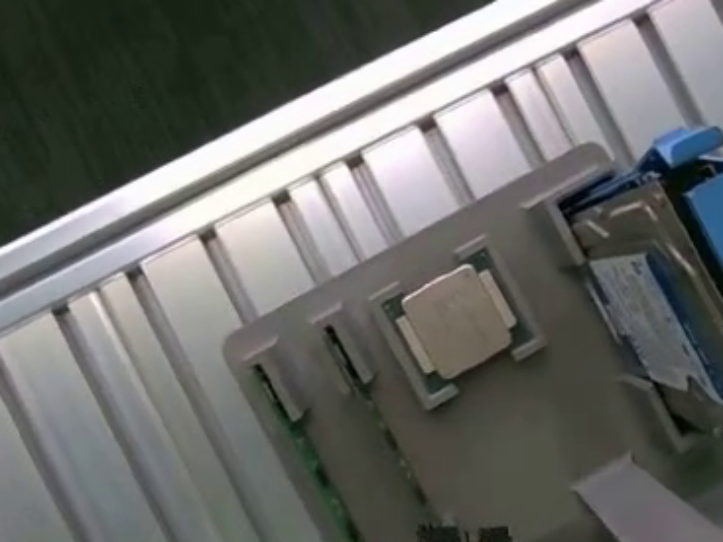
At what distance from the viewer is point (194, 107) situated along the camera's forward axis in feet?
4.082

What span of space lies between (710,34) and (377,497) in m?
0.280

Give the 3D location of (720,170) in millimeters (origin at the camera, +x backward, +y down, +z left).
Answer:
(-225, -30, -108)

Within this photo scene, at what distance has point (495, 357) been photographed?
0.365 metres

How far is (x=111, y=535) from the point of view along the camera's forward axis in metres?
0.384

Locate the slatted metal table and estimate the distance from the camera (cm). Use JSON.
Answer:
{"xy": [97, 391], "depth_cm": 38.8}

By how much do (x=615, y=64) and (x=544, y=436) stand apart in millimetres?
186

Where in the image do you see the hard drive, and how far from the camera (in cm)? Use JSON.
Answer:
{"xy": [666, 328], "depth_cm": 27.6}

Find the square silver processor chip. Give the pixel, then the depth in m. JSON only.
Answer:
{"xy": [454, 316], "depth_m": 0.355}

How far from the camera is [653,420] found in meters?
0.350

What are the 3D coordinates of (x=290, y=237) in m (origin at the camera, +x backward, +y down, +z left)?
(-0.381, -0.016, 0.034)

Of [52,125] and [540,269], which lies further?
[52,125]

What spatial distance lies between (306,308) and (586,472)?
155mm

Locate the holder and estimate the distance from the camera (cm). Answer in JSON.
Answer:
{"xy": [560, 442], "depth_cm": 36.4}

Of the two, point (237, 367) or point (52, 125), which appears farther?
point (52, 125)

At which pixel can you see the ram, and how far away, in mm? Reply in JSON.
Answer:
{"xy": [314, 474], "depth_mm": 351}

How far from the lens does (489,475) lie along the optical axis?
0.365 m

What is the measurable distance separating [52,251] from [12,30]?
3.399 ft

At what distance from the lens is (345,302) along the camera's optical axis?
0.372m

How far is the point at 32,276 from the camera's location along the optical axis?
0.393m

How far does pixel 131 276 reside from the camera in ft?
1.283

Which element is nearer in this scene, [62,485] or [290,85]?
[62,485]
